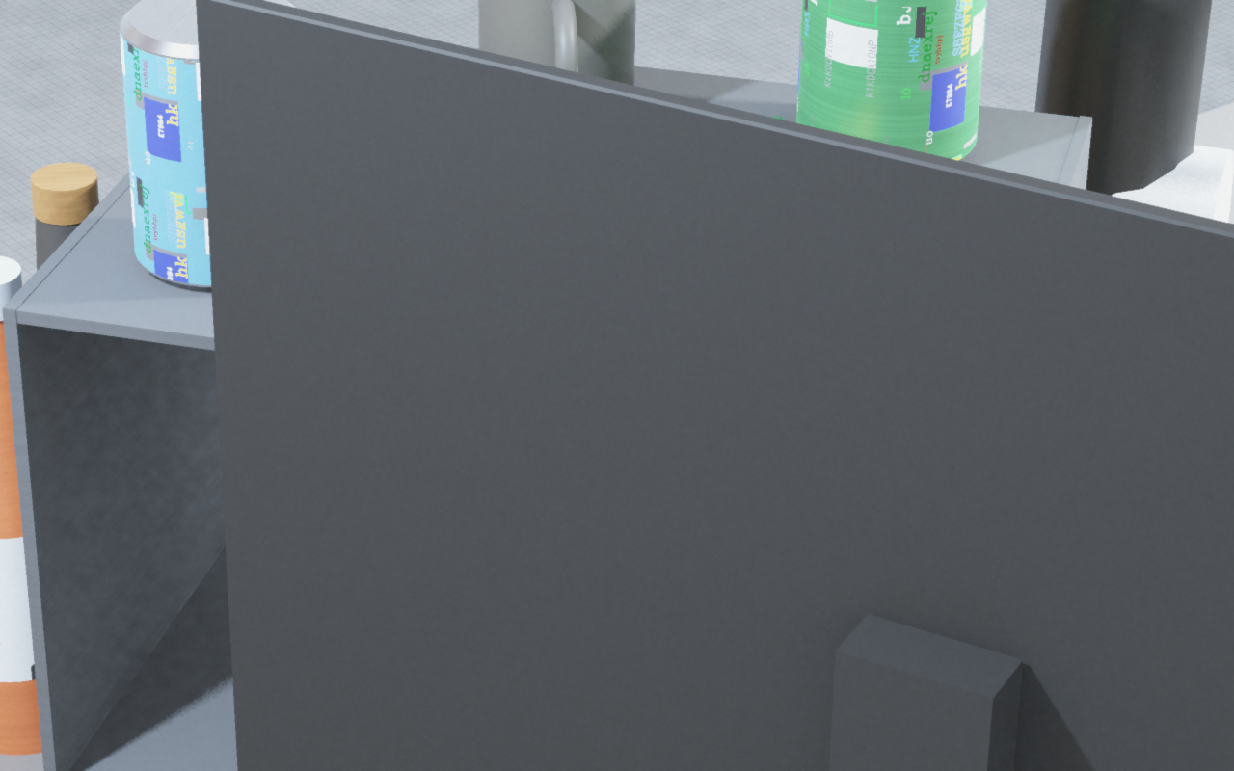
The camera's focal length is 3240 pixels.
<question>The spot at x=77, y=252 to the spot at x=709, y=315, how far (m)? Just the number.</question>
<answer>0.41</answer>
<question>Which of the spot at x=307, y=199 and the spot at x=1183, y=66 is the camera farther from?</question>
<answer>spot at x=1183, y=66</answer>
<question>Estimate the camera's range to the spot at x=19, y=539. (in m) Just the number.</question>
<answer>1.42</answer>
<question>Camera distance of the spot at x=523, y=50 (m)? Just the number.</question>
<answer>1.44</answer>
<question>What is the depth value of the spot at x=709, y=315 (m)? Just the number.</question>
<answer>1.05</answer>
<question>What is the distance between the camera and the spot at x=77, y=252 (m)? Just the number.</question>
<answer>1.37</answer>
